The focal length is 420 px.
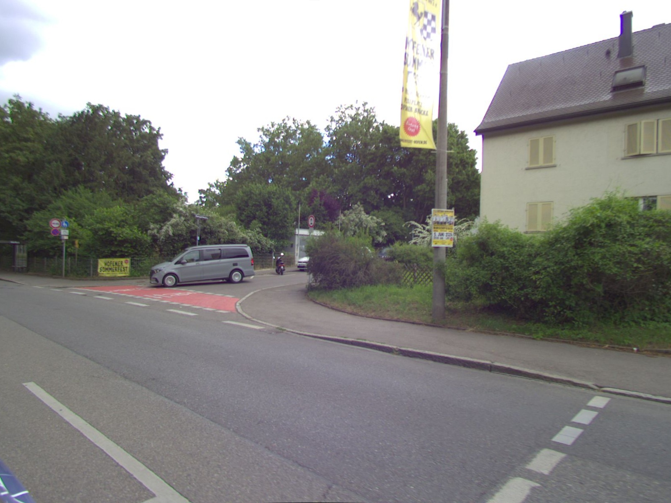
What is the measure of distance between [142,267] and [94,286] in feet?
9.09

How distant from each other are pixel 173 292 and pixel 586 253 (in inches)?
639

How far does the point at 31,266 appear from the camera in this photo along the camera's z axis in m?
32.0

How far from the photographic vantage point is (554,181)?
1900cm

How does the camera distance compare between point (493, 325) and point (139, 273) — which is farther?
point (139, 273)

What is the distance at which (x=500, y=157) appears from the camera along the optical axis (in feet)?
67.1

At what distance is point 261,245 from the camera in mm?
28803

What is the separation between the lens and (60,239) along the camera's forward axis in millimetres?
25935

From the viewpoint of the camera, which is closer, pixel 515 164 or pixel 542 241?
pixel 542 241

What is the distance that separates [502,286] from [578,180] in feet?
38.6

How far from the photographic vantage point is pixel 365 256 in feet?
48.5

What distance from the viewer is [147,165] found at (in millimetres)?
37103

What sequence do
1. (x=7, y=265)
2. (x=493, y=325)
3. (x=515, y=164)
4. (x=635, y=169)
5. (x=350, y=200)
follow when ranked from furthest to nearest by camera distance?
1. (x=350, y=200)
2. (x=7, y=265)
3. (x=515, y=164)
4. (x=635, y=169)
5. (x=493, y=325)

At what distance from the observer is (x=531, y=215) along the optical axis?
64.1ft

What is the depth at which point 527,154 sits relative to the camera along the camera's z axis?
1970 centimetres

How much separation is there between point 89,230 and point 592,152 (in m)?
25.8

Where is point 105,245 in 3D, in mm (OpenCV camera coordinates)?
(-13560, -356, 24105)

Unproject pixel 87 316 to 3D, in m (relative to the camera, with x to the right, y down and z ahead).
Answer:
(-6.94, 1.77, 11.43)

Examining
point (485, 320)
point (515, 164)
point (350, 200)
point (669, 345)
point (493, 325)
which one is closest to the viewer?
point (669, 345)

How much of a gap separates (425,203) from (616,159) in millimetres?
31339

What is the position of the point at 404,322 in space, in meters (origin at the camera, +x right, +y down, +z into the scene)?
(1.65, 1.65, 10.15)

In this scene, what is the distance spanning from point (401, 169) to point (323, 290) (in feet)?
117
